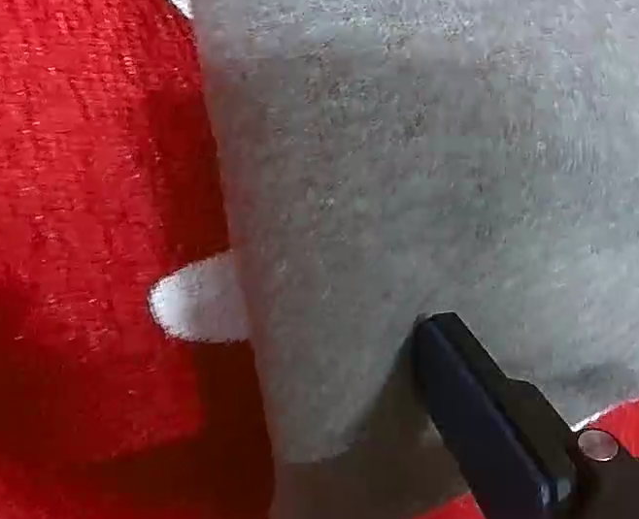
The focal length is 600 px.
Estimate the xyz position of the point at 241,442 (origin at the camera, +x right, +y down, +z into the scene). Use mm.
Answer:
(-18, 49, 153)

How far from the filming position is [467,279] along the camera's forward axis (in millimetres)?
121

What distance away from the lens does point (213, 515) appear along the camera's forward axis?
0.495 ft

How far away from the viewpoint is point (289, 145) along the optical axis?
0.109 m

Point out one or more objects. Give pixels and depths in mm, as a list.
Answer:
- folded grey garment (434, 27): 117 mm

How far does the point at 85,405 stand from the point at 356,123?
97 mm

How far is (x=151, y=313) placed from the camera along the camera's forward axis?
14.7 cm

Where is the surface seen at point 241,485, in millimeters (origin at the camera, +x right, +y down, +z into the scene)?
(-18, 61, 153)

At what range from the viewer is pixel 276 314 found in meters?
0.113

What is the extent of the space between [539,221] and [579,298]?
2.3 cm

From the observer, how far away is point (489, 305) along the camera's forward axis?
0.124 metres

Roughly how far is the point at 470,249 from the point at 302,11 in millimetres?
58

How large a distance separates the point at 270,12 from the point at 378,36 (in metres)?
0.022

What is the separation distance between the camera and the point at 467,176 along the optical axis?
0.119 metres

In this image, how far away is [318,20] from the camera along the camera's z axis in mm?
109
